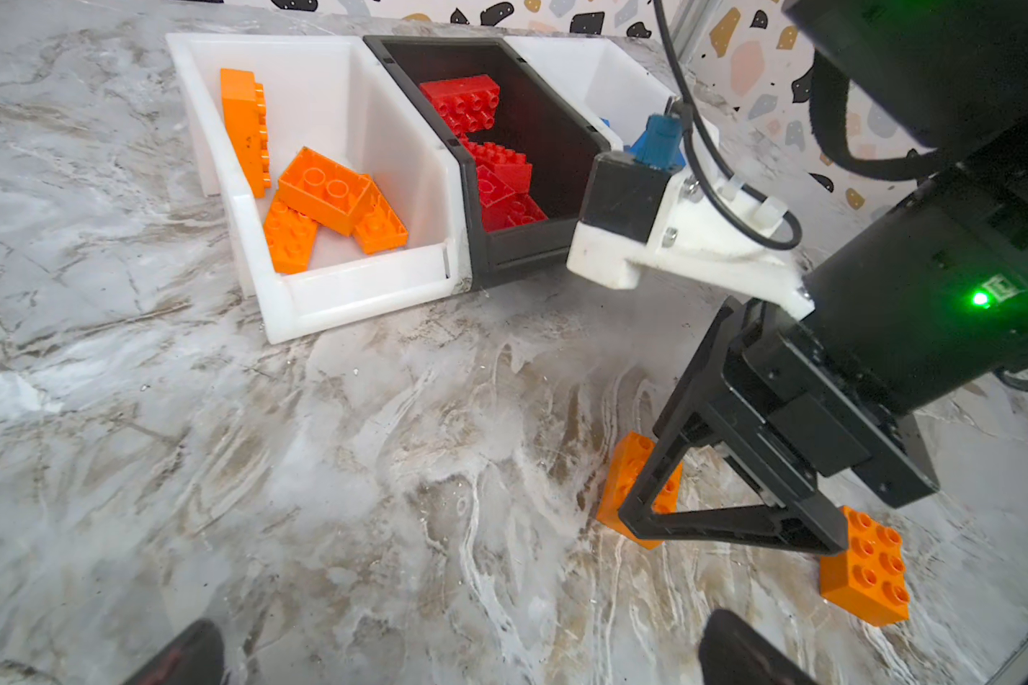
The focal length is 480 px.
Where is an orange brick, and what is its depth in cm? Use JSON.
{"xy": [860, 575], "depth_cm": 24.7}
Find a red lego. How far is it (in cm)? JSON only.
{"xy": [462, 99], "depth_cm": 36.5}
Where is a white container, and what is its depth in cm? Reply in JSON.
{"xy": [341, 110], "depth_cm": 35.3}
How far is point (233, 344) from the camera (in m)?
0.265
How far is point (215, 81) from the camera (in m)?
0.297
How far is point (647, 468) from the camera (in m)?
0.197
